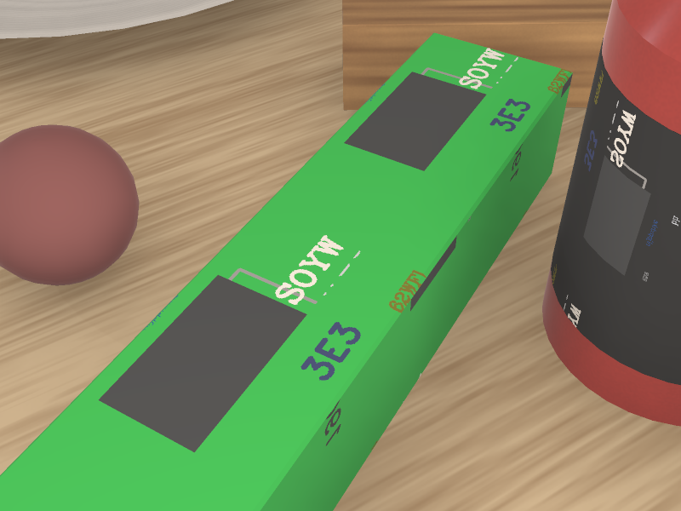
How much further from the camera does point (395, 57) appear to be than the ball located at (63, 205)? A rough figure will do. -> Approx. 7 cm.
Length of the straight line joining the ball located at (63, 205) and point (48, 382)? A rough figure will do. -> Approx. 4 cm.
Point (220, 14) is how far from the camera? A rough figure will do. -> Approx. 34 cm.
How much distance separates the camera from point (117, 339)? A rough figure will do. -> Approx. 22 cm.
